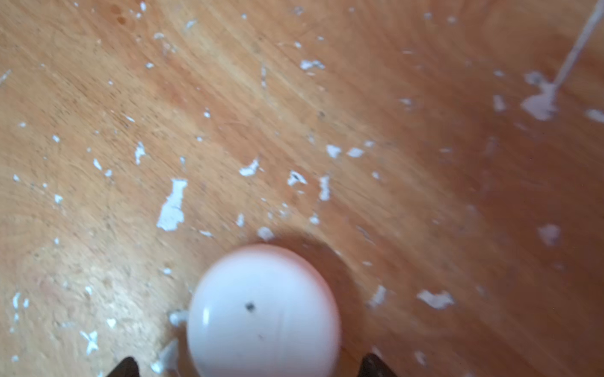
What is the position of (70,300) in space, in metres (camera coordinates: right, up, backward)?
(-0.091, -0.041, -0.097)

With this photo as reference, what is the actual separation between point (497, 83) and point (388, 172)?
5.0cm

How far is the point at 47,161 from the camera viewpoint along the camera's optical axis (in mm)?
102

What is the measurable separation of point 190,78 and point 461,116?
0.341ft

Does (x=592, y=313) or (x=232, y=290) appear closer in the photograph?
(x=232, y=290)

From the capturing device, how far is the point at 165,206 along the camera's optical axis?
10.5cm

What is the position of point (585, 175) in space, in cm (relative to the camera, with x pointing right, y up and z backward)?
(9.8, 0.4, -12.2)

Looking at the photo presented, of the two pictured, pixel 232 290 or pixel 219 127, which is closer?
pixel 232 290

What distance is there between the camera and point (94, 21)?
11.0 centimetres

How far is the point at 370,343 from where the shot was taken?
10.7 cm

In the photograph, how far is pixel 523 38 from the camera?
126 millimetres

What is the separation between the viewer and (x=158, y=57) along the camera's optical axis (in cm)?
11.1

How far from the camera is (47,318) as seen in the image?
0.311ft

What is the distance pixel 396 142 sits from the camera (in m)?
0.117

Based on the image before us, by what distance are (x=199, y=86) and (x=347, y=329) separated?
0.341 ft

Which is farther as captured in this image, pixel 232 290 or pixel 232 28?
pixel 232 28

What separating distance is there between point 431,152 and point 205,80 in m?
0.090

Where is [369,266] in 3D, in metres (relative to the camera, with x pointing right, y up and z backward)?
(0.024, -0.027, -0.110)

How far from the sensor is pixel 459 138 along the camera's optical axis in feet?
0.392

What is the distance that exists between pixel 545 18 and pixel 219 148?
5.07 inches

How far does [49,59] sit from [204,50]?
0.066 m
